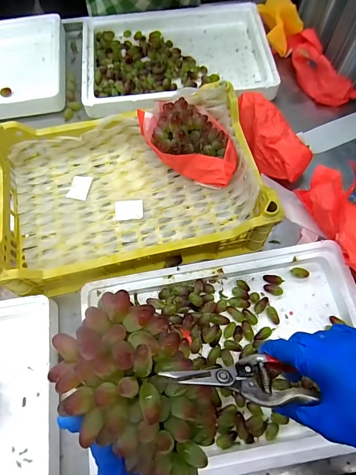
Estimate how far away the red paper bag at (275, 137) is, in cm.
62.1
